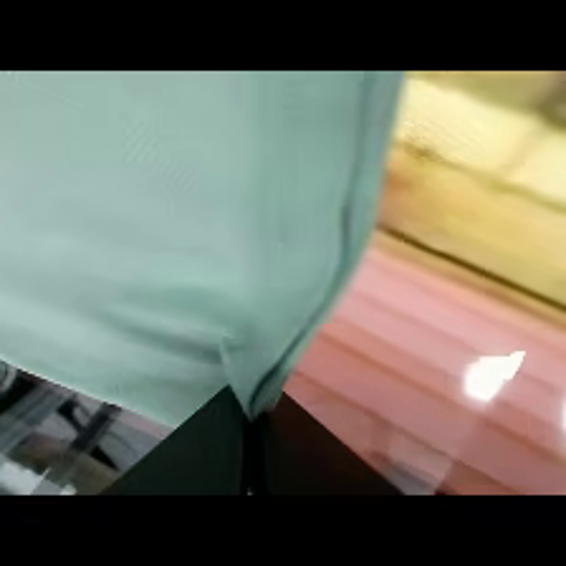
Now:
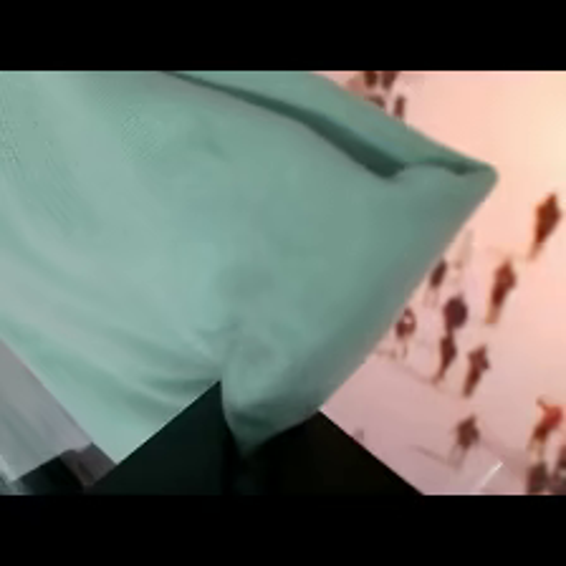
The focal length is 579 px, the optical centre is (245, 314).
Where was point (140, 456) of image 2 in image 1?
on the gripper
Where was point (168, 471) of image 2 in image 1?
on the gripper
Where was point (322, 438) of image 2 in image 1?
on the gripper
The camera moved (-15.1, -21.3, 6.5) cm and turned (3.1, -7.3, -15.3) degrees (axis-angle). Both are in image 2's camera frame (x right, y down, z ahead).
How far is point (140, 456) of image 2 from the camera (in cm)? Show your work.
In image 1: it moves with the camera, so can't triangulate
Depth by eye ≈ 13.4 cm
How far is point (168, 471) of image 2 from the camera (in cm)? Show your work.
In image 1: it moves with the camera, so can't triangulate
Depth by eye ≈ 13.0 cm
